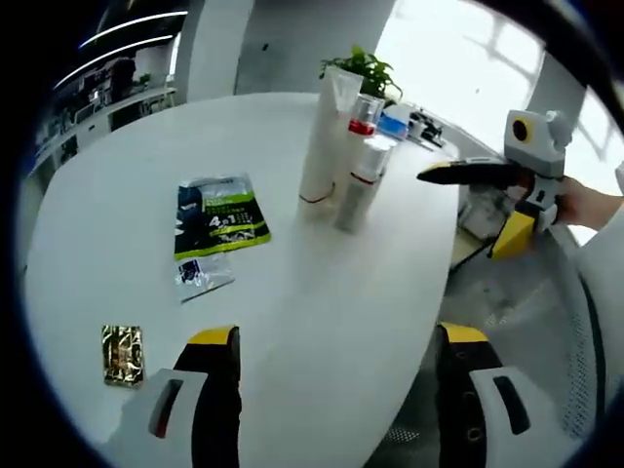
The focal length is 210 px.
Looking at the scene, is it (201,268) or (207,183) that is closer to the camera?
(201,268)

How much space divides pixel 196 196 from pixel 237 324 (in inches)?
7.72

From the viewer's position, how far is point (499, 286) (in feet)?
0.671

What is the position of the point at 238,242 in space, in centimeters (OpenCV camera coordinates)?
(-10.6, 0.2, 21.6)

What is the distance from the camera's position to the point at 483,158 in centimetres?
19.6

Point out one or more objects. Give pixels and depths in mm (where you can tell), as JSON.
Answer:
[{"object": "gold foil packet", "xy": [123, 353]}, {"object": "dark green sachet", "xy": [220, 214], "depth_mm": 235}, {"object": "small clear sachet", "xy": [203, 273]}, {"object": "white table", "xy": [322, 292], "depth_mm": 205}, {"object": "potted plant", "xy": [363, 68], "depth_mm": 703}]

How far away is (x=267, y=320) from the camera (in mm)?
170

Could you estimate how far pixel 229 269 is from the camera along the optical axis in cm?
19.3

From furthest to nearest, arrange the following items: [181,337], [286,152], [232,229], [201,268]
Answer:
[286,152], [232,229], [201,268], [181,337]

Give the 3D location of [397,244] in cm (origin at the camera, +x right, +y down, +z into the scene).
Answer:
(9.3, 0.5, 28.6)

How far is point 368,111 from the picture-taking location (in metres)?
0.209

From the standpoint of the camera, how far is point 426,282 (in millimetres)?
250

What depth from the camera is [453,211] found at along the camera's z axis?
16.75 inches

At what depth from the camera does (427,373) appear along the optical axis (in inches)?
6.45

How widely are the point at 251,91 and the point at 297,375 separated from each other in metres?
3.431

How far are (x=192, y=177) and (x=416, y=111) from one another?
1521 mm

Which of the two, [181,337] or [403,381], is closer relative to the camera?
[181,337]

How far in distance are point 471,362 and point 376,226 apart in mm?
250
